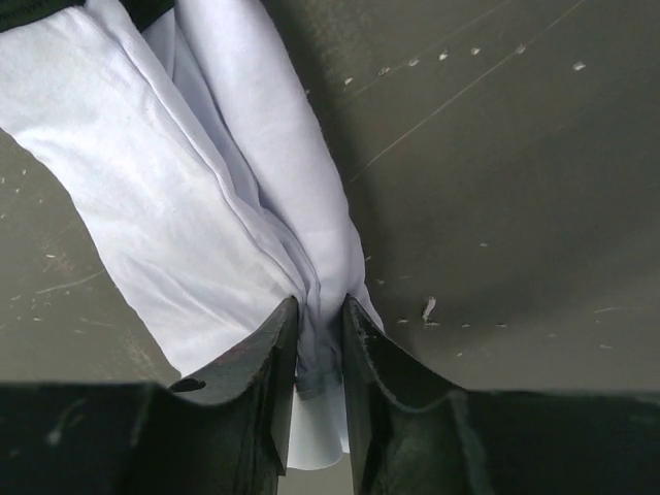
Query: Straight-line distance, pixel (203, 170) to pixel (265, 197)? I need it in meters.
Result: 0.021 meters
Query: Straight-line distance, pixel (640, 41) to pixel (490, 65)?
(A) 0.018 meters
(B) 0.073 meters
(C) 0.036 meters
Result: C
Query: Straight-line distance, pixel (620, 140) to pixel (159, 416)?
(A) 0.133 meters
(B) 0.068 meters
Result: A
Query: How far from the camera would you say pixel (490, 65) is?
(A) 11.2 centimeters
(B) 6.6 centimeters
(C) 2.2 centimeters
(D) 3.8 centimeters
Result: A
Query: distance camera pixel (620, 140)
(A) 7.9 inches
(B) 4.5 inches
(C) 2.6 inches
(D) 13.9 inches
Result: B
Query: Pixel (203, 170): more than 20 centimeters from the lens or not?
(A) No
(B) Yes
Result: A
